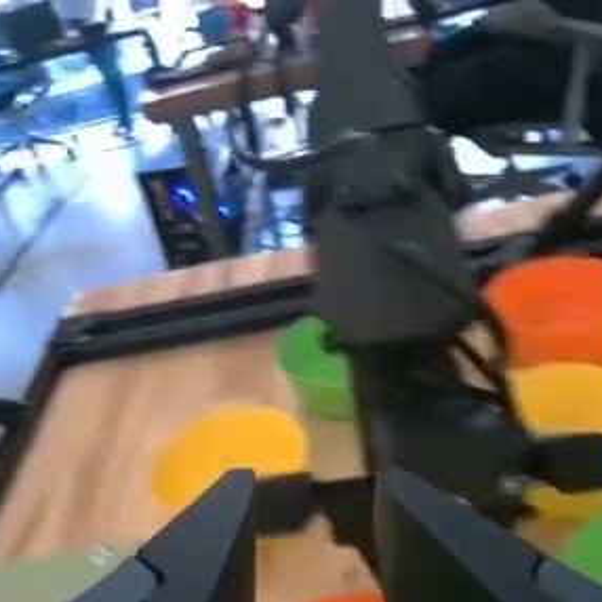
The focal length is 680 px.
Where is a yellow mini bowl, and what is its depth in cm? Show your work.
Position in the image: (249, 434)
Opposite edges: (154, 472), (299, 428)
Apparent size = √((299 - 154)² + (472 - 428)²) = 152 px
True size ≈ 11.4 cm
Distance = focal length × true size / apparent size = 680 × 11.4 / 152 = 51.0 cm
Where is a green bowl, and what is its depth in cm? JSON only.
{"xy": [297, 358], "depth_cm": 61.4}
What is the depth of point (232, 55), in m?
2.145
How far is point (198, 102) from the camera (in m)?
1.967
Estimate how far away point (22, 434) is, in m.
0.666
